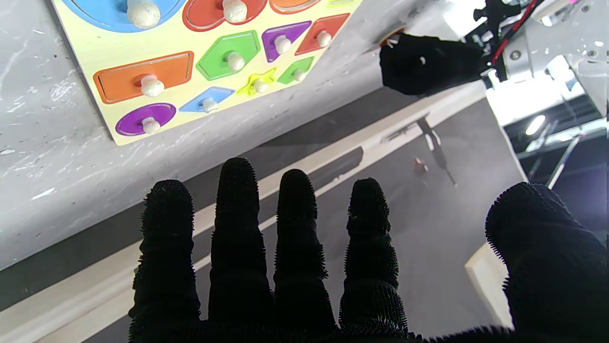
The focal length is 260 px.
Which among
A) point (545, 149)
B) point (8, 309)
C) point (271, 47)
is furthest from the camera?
point (545, 149)

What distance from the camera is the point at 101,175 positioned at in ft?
0.919

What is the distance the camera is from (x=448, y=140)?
2.872 ft

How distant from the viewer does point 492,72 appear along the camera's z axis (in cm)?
36.4

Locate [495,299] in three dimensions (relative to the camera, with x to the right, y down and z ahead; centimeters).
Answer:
(63.7, 40.8, 84.0)

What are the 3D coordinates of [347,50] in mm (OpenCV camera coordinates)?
(62, -165, 345)

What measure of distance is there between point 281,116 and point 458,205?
2.277ft

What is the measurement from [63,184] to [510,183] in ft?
4.164

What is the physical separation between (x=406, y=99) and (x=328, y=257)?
547 mm

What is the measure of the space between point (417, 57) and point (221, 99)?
0.931 ft

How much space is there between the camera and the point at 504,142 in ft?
3.321

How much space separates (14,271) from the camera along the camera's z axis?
0.381 metres

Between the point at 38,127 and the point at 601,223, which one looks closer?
the point at 38,127

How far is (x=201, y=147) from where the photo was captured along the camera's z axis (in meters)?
0.390

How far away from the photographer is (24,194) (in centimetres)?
22.7

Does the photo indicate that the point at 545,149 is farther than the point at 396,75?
Yes

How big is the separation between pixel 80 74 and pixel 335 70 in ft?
1.076

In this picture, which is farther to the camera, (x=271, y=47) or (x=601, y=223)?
(x=601, y=223)

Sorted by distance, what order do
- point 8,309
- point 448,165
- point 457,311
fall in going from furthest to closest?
point 448,165 → point 457,311 → point 8,309

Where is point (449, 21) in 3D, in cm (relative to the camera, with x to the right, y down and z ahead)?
(29.4, -30.3, 50.9)

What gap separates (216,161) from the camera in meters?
0.519

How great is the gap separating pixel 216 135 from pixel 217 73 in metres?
0.169

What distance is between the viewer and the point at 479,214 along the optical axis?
34.59 inches
